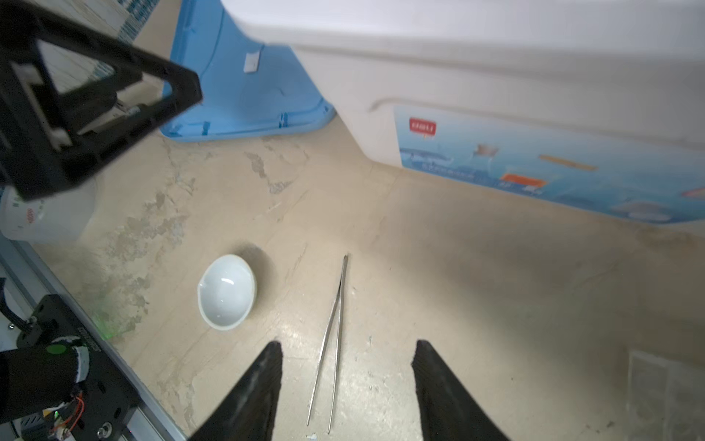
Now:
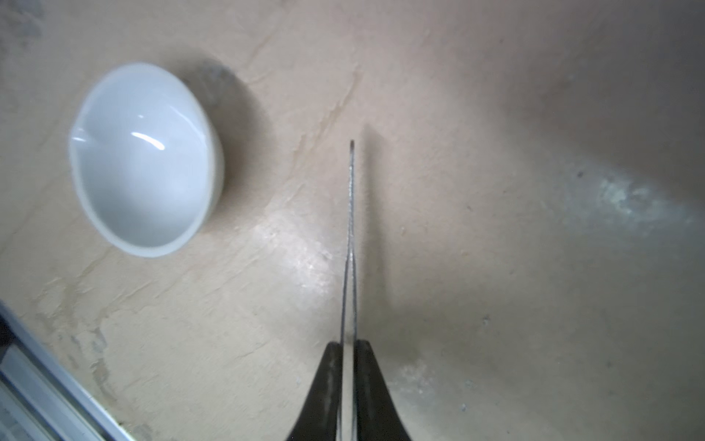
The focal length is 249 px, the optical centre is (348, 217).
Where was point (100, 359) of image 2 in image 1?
[190, 403]
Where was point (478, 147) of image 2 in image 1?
[353, 264]
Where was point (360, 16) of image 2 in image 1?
[305, 223]
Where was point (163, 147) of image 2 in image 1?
[233, 283]
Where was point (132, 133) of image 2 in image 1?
[221, 279]
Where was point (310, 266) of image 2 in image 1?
[294, 326]
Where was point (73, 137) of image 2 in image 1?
[199, 284]
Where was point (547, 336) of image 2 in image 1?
[396, 340]
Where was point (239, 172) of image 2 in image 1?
[263, 288]
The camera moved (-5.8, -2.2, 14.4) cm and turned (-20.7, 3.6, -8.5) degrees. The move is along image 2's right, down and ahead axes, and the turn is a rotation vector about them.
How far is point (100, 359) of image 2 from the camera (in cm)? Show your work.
In image 1: (190, 403)
Lens distortion: small, but non-square pixels can throw off triangulation
Estimated depth ≈ 13.6 cm
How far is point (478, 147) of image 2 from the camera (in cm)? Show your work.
In image 1: (353, 264)
Lens distortion: small
Without the rotation = (353, 264) rotated by (20.7, -3.6, 8.5) degrees = (337, 172)
Parallax in x = 337 - 478 = -141 px
Pixels from centre = 337 - 348 = -11 px
Depth = (focal length * move right - pixels from centre * move ahead) / parallax = (249 * (-5.8) - (-11) * 14.4) / (-141) = (-1444.2 - (-158.4)) / (-141) = -1285.8 / (-141) = 9.1 cm
